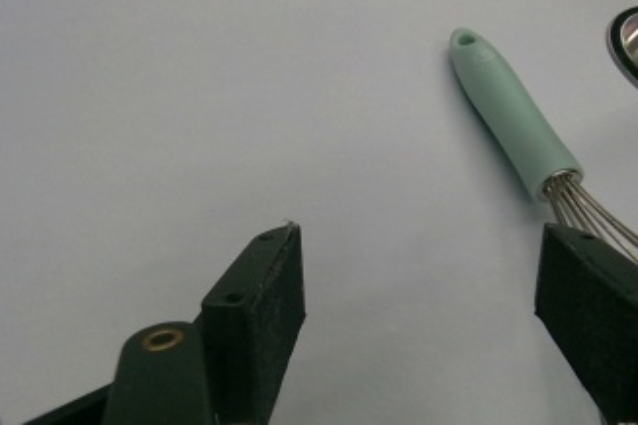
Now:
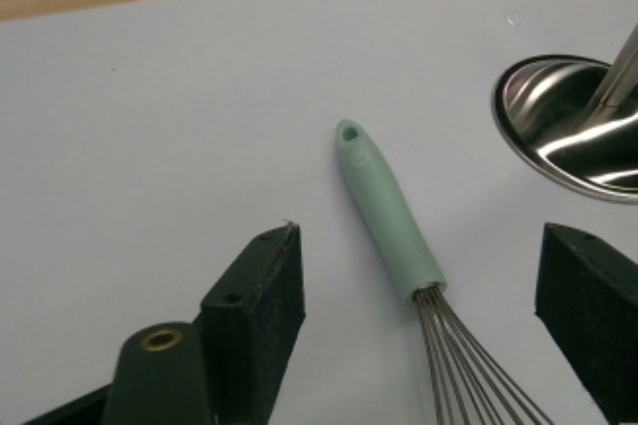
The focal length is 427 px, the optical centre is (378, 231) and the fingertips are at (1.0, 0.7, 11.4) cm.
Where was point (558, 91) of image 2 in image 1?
out of view
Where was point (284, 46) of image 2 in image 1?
out of view
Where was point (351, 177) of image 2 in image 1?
[468, 77]
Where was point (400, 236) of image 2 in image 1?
[526, 128]
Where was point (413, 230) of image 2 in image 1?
[541, 123]
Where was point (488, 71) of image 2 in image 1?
[607, 6]
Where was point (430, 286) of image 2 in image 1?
[564, 173]
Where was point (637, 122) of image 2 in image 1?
out of view
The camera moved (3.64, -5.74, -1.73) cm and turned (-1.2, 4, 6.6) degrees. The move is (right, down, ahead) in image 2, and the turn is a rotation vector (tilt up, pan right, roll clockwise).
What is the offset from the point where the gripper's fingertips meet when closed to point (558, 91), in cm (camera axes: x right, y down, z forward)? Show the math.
Same point in image 1: out of view, so can't triangulate
Depth ≈ 31.0 cm
Right of the camera ≈ 13.2 cm
Down from the camera ≈ -10.3 cm
Offset = (right, down, depth) - fingertips = (13.2, -10.3, 31.0) - (1.0, 0.7, 11.4) = (12.2, -11.0, 19.6) cm
Between the fingers? no
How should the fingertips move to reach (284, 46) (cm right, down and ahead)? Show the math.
Same point in image 1: out of view, so can't triangulate
Depth ≈ 32.1 cm
Right of the camera ≈ -7.1 cm
Down from the camera ≈ -14.1 cm
Offset = (right, down, depth) - fingertips = (-7.1, -14.1, 32.1) - (1.0, 0.7, 11.4) = (-8.1, -14.8, 20.7) cm
Between the fingers? no
